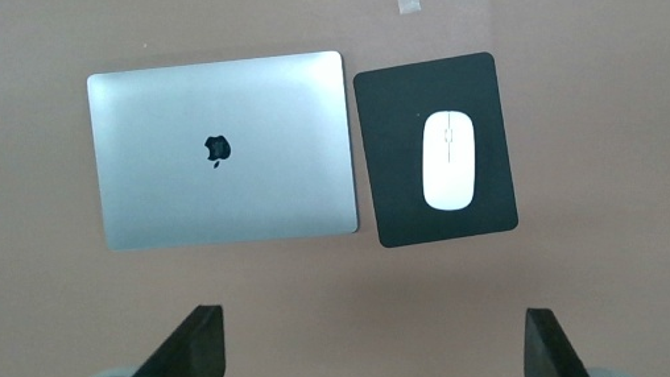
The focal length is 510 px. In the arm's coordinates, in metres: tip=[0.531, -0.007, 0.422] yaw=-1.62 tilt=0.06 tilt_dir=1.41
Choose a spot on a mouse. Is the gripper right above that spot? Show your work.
Mouse: at (449, 128)
Going straight down, the gripper lands at: (421, 151)
Error right in the picture ~ 0.031 m
Error up in the picture ~ 0.027 m
Picture right, in the arm's axes = (cos(yaw), sin(yaw)) = (cos(-1.62), sin(-1.62)) = (-0.049, -0.999)
Picture up, in the arm's axes = (-sin(yaw), cos(yaw)) = (0.999, -0.049)
Move = error right * picture right + error up * picture up = 0.031 * (-0.049, -0.999) + 0.027 * (0.999, -0.049) = (0.025, -0.032) m
New position = tip + move = (0.531, -0.007) + (0.025, -0.032) = (0.556, -0.039) m
Length of the move = sqrt(0.025**2 + (-0.032)**2) = 0.041 m
Lined up (within 0.02 m)? 0.041 >= 0.02, so no
